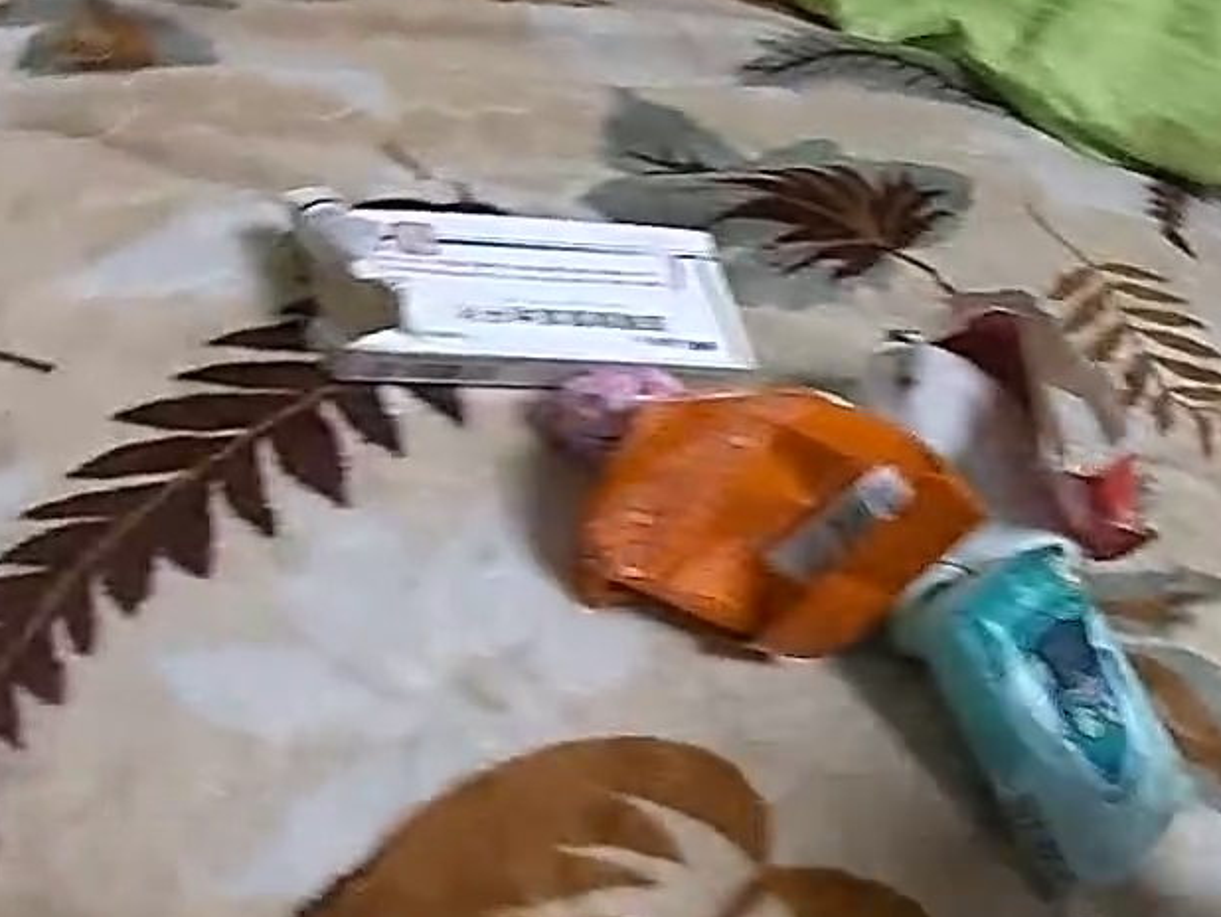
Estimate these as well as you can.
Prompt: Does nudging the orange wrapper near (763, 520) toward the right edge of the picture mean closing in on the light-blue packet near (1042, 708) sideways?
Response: yes

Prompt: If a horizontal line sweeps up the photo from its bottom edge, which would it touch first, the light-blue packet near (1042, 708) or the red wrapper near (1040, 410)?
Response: the light-blue packet

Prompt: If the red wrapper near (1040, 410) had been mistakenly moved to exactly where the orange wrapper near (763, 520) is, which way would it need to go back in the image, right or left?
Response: right

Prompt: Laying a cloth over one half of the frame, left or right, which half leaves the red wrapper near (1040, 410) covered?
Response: right

